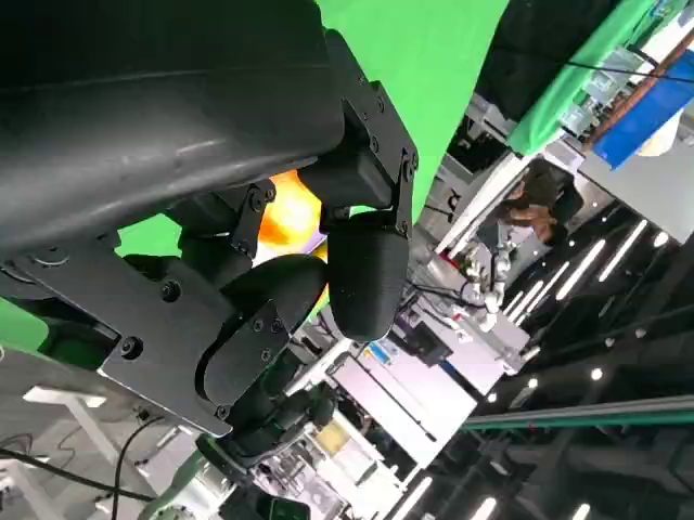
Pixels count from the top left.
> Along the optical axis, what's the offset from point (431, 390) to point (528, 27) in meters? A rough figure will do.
-2.4 m
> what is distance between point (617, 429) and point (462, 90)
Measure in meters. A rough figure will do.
4.4 m
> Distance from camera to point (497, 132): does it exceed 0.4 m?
yes
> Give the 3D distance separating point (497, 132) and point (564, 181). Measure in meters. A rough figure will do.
2.3 m
